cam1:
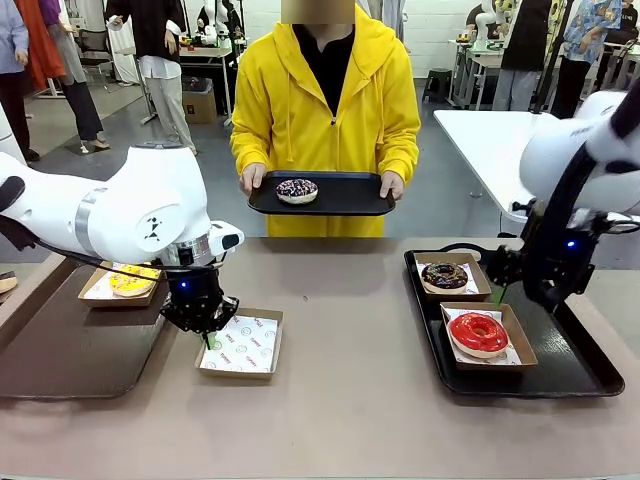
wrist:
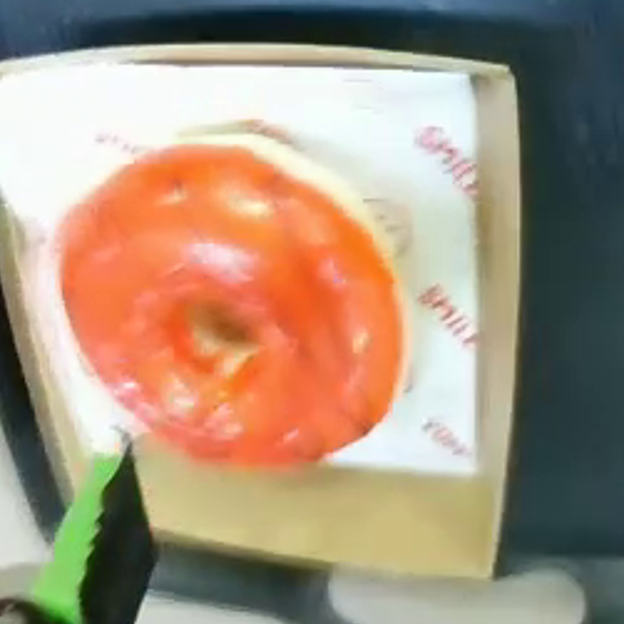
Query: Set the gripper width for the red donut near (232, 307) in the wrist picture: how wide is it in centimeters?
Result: Close to 9.2 cm.
